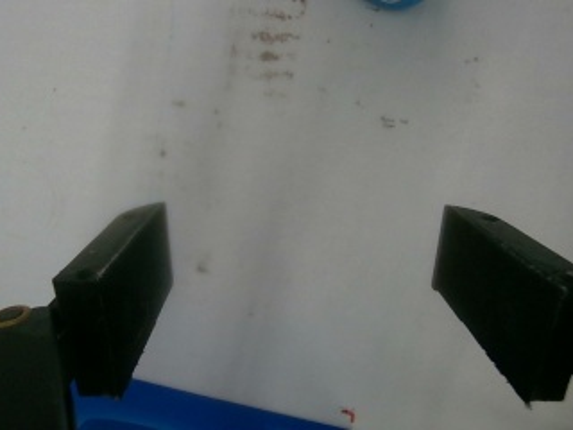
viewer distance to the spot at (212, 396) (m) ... 0.25
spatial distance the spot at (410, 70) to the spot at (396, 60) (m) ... 0.01
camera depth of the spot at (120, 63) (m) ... 0.23
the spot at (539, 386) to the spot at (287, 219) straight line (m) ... 0.18
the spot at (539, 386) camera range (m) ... 0.07
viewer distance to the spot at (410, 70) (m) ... 0.23
